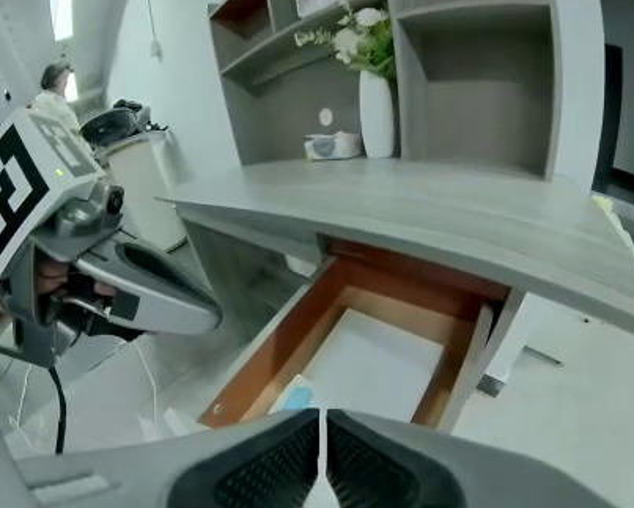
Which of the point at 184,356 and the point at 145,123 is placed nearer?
the point at 184,356

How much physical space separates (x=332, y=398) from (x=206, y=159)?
1.453m

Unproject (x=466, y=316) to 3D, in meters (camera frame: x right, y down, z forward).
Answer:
(0.163, 0.064, 0.227)

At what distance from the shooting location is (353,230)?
0.183m

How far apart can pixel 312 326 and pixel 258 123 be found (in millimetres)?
819

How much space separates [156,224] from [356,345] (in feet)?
5.405

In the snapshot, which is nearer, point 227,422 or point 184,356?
point 227,422

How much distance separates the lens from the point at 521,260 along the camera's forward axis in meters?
0.114

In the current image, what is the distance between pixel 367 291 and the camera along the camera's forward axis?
1.012ft

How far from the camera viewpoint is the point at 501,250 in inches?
4.92

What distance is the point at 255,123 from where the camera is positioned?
0.826 metres

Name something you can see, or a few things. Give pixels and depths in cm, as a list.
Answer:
- drawer (268, 345): 23.0 cm

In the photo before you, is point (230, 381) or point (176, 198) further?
point (176, 198)

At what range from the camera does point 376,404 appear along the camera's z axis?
0.607ft

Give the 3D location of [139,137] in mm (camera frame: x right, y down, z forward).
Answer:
(-1036, -722, 1192)

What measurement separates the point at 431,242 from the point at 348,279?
0.179m

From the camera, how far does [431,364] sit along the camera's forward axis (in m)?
0.201

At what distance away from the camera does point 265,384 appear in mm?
233
